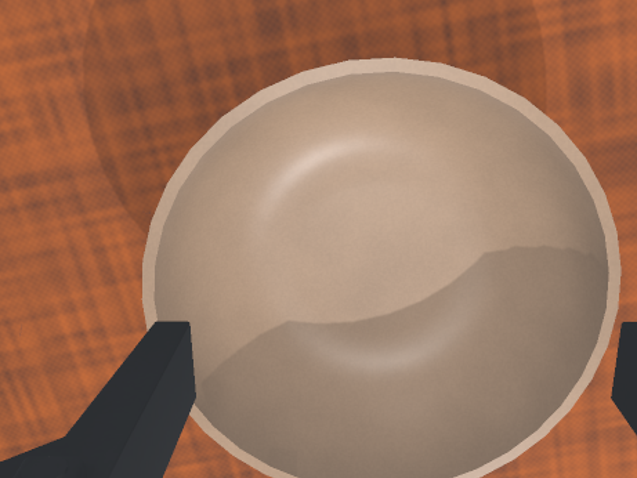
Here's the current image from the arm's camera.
3D dist the bowl at (384, 275) to pixel (535, 252): 4.3cm
the bowl at (384, 275) depth from viewpoint: 19.3cm
distance camera to pixel (79, 37): 17.8cm
estimated depth of pixel (535, 252): 18.2cm
pixel (156, 171) to pixel (340, 398) straight line: 8.6cm
pixel (357, 231) depth value: 18.9cm
pixel (340, 398) distance to camera: 19.9cm
depth of pixel (230, 271): 18.8cm
